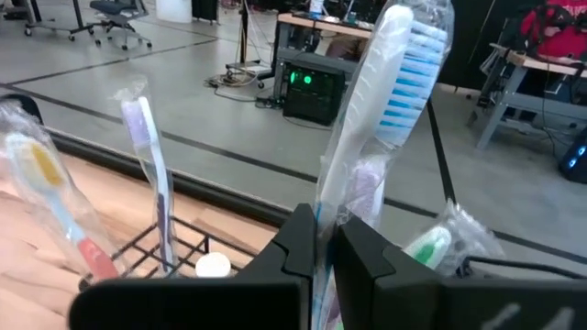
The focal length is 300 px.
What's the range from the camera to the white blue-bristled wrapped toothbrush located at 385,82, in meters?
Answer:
0.07
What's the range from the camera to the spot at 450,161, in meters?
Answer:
2.59
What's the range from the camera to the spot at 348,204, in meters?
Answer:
0.08
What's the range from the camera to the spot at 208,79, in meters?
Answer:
3.49
